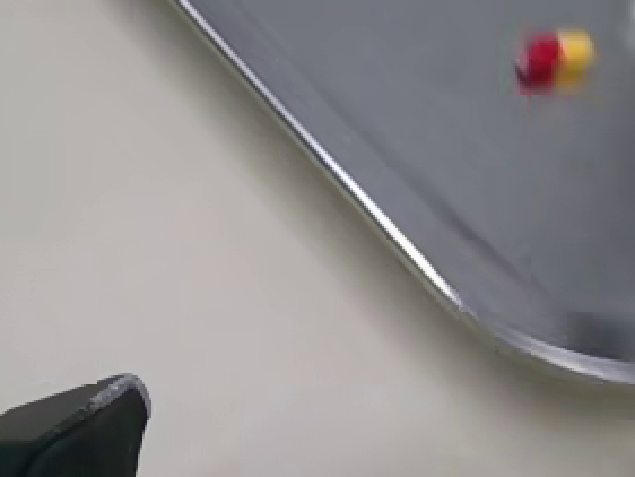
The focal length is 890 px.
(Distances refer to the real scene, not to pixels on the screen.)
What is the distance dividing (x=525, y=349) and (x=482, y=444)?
24 mm

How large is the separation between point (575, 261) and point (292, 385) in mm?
66

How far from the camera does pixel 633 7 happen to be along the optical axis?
0.789ft

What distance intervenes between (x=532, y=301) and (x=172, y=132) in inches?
3.83

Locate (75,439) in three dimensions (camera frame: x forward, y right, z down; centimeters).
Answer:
(8.0, -2.2, 1.8)

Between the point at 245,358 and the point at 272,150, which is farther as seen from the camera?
the point at 272,150

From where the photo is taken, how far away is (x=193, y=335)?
17.4 centimetres

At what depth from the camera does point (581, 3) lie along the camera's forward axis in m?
0.241

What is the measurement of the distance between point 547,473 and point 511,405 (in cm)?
1.5

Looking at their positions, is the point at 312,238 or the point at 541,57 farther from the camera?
the point at 541,57

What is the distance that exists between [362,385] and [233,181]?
0.192 feet

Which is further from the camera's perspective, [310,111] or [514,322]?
[310,111]

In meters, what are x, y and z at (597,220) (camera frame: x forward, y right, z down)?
(0.192, 0.061, -0.004)

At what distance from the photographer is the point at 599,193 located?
19.8 centimetres

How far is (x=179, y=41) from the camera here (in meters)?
0.229

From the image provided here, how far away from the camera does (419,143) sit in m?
0.206

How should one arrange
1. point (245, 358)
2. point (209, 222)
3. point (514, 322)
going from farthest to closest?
point (209, 222) > point (245, 358) > point (514, 322)

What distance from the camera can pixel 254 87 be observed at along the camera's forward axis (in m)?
0.188

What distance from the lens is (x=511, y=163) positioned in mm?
203

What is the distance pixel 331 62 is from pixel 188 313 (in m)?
0.080

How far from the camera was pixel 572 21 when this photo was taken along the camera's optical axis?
0.236 meters

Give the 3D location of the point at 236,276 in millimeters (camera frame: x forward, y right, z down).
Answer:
(183, -17, 8)

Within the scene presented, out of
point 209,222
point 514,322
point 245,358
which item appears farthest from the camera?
point 209,222
